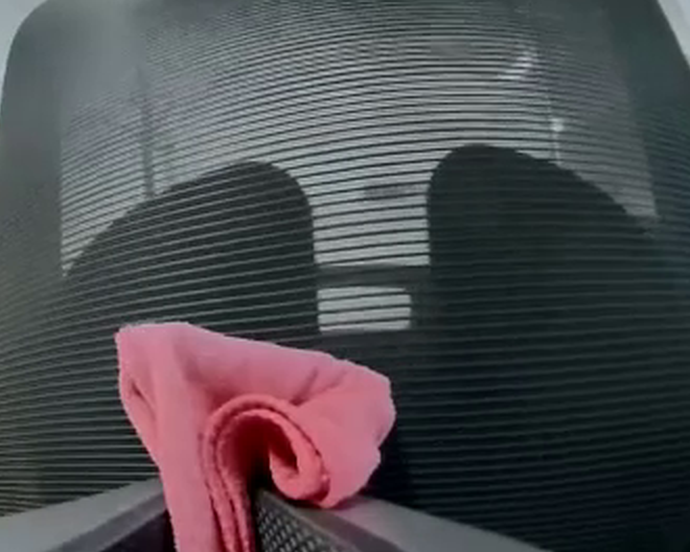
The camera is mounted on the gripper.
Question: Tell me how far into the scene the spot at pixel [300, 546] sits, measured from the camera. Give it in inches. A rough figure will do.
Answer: approx. 3 in

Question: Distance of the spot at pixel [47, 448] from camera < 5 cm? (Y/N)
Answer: N

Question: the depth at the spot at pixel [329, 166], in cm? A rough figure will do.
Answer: approx. 14 cm

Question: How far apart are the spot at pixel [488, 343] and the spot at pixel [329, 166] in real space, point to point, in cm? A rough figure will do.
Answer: approx. 10 cm

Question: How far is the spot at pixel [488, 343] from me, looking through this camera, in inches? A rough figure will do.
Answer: approx. 5 in

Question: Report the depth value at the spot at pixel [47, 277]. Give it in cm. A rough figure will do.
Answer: approx. 12 cm

